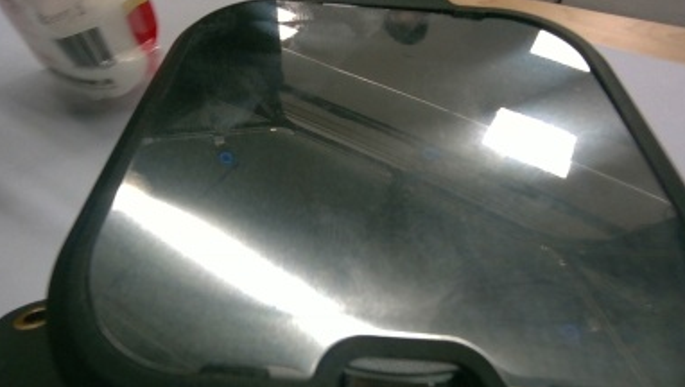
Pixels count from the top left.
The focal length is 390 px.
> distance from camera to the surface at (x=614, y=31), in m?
approx. 0.325 meters
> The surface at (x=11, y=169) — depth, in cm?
approx. 21.6 centimeters
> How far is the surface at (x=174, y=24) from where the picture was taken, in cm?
approx. 31.0 centimeters
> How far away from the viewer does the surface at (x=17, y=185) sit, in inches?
approx. 8.2 inches
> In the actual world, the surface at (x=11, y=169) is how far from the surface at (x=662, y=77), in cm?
approx. 39.5 centimeters
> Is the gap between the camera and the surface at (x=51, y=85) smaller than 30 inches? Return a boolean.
true
